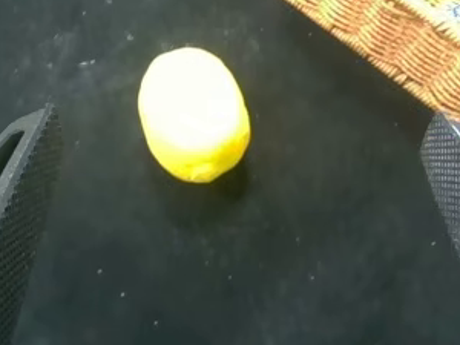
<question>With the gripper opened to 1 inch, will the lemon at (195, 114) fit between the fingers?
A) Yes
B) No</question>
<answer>B)</answer>
